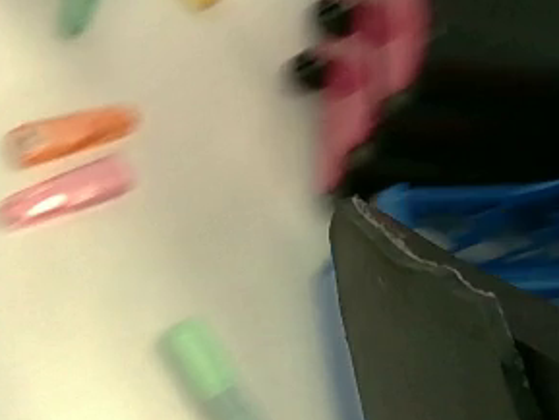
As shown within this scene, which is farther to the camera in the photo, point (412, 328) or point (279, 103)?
point (279, 103)

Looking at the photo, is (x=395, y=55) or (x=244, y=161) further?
(x=244, y=161)

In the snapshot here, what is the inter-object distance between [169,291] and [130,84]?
6.11 inches

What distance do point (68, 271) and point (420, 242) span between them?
1.208 feet

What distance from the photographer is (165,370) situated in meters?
0.448

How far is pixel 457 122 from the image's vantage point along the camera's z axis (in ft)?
1.358

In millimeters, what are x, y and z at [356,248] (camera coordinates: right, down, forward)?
(13, 7, 140)

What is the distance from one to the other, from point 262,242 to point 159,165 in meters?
0.085

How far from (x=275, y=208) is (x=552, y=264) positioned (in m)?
0.167

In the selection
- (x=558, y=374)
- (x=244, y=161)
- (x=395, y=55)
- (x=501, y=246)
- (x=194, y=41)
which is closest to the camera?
(x=558, y=374)

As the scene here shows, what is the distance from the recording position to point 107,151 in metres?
0.498

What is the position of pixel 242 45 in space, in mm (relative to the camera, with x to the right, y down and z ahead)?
(-28, -124, 565)

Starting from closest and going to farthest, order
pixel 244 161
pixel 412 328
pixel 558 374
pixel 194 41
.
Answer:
pixel 558 374, pixel 412 328, pixel 244 161, pixel 194 41

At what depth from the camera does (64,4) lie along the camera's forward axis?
0.544 metres

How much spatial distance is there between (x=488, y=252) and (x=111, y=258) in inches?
8.71

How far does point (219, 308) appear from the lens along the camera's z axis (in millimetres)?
472

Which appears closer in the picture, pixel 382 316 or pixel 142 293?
pixel 382 316

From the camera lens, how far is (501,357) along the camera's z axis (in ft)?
0.277

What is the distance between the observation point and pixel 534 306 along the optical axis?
100mm

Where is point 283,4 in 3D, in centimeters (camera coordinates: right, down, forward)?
(0.3, -16.1, 59.2)

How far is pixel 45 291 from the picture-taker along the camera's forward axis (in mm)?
449

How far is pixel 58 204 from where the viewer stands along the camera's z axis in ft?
1.526
